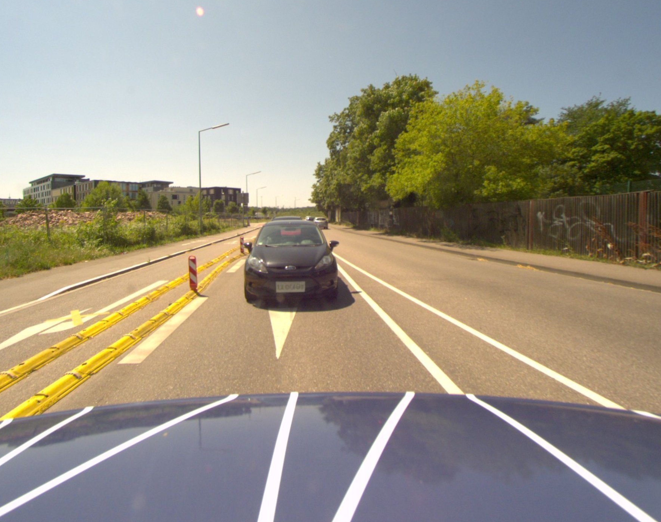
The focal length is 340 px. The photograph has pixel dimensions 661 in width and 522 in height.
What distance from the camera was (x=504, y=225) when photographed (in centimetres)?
1581

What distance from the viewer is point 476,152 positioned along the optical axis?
16646 mm

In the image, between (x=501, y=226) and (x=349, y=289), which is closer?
(x=349, y=289)

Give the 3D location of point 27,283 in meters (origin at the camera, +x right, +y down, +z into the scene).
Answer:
(-7.71, 0.60, 8.05)

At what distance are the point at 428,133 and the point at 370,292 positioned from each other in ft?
41.6

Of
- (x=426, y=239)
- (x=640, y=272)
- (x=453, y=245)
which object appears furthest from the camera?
(x=426, y=239)

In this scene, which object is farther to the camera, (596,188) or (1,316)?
(596,188)

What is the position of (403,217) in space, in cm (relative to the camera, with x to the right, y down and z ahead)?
(536, -340, 2653)

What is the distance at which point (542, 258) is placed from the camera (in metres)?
13.1

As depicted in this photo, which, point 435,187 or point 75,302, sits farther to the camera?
point 435,187

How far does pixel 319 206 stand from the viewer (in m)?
70.7

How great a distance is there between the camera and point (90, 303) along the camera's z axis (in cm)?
663

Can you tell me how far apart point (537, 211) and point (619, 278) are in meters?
5.13

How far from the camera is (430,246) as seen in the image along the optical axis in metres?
18.0

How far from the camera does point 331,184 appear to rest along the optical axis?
40.1 metres

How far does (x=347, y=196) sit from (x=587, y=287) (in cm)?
2751

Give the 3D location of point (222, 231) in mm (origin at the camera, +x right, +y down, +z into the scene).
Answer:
(-10797, -2882, 32685)

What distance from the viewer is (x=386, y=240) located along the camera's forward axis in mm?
22988

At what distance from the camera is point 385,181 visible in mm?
23666

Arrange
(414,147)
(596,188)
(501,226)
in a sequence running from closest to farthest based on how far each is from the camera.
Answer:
(501,226) → (414,147) → (596,188)

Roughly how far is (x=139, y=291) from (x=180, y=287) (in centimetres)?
91

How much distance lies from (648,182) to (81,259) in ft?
212

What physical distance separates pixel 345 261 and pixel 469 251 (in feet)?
21.5
